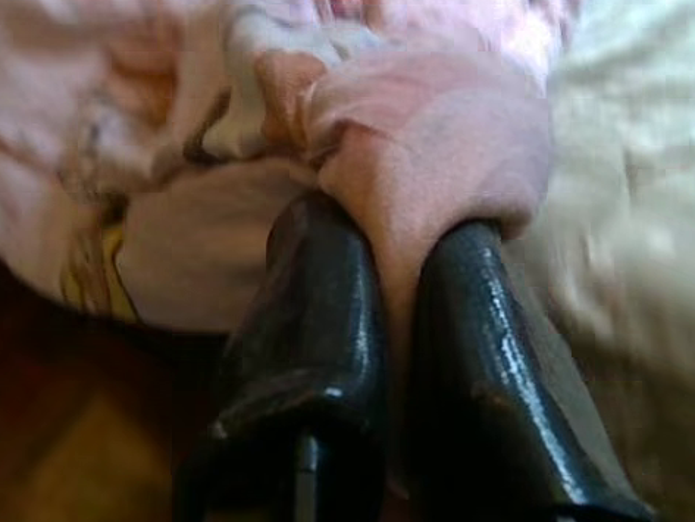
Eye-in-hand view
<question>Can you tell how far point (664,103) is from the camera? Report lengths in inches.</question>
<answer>22.0 in</answer>
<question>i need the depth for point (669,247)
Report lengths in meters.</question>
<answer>0.475 m</answer>
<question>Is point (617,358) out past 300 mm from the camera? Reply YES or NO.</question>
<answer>YES</answer>
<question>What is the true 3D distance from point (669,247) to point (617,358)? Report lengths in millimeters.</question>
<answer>104 mm</answer>
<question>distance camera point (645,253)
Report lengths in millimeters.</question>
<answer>469 mm</answer>
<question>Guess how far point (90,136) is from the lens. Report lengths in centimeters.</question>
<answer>41.3 cm</answer>
